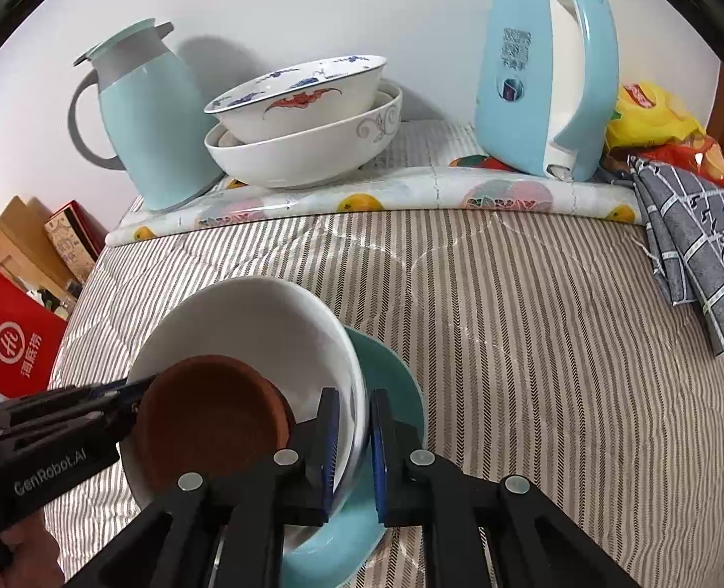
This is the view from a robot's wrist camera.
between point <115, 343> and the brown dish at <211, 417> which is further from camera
point <115, 343>
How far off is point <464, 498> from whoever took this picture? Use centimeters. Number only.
5.7
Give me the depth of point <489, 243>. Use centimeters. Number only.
22.2
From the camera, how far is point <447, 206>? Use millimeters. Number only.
237
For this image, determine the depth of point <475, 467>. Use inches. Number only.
5.5
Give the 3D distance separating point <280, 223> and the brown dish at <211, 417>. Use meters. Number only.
0.190
